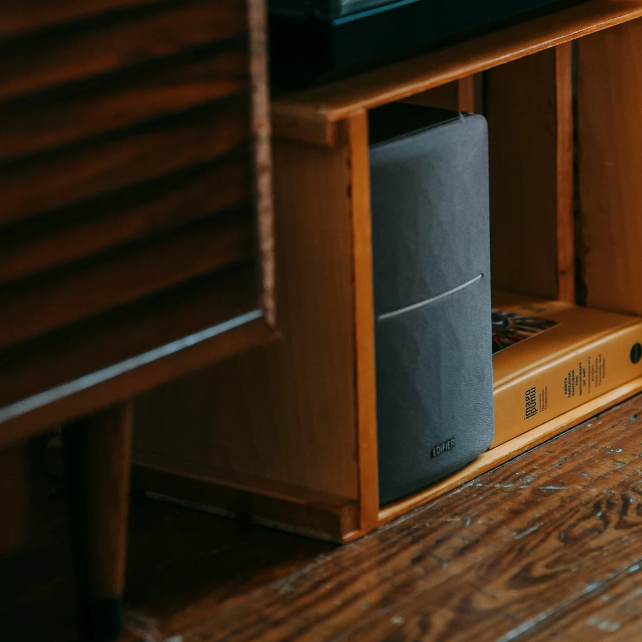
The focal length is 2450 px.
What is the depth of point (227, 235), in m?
1.764
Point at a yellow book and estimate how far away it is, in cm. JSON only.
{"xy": [560, 359], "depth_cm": 216.6}
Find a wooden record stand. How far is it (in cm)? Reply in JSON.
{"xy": [325, 264], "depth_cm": 191.6}
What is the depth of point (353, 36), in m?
1.874
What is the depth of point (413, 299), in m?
1.970
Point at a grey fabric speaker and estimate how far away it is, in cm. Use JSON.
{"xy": [430, 293], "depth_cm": 198.2}
